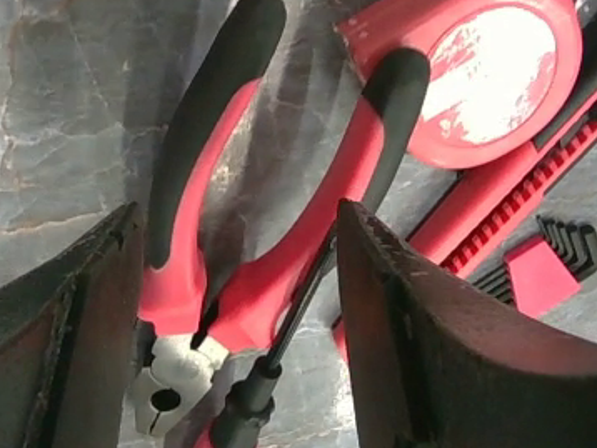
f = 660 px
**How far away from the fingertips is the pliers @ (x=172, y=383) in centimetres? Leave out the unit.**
8.9

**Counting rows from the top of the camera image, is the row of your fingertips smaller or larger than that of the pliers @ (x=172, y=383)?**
smaller

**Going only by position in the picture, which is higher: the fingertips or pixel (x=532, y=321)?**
the fingertips

